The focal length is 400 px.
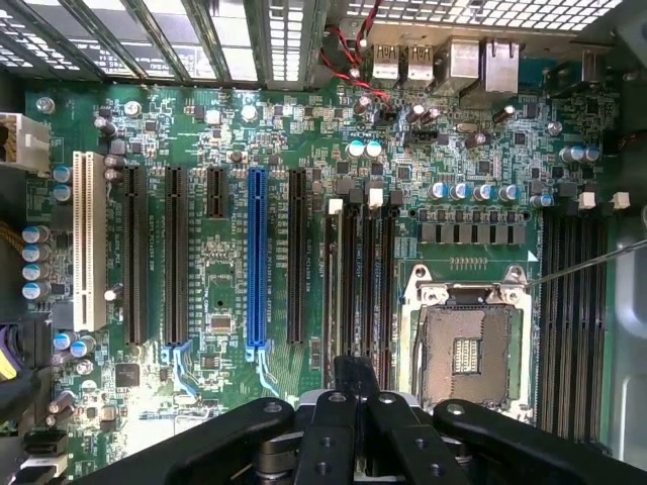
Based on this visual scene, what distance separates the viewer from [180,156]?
20.4cm

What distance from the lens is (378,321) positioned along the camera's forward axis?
0.215 metres

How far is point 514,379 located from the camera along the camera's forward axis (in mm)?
225

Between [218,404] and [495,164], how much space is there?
0.655ft

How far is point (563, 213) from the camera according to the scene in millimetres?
215

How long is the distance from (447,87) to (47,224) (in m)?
0.215

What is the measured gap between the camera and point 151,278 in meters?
0.205

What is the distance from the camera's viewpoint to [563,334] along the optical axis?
22.5cm

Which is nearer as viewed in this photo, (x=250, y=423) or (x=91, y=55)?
(x=250, y=423)

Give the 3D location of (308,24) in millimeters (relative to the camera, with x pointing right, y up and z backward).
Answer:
(-5, 81, -143)

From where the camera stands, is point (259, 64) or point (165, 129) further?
point (165, 129)

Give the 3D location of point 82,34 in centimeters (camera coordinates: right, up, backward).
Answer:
(-9.4, 8.3, -15.4)

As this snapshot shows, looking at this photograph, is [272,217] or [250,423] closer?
[250,423]

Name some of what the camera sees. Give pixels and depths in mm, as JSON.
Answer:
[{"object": "white slot clips", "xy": [334, 207], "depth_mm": 197}, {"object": "open processor socket", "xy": [470, 349], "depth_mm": 221}]

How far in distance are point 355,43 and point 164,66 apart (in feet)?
0.294

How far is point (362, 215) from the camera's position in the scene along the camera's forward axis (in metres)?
0.210

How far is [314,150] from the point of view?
0.211 m

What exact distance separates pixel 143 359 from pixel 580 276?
24.5cm
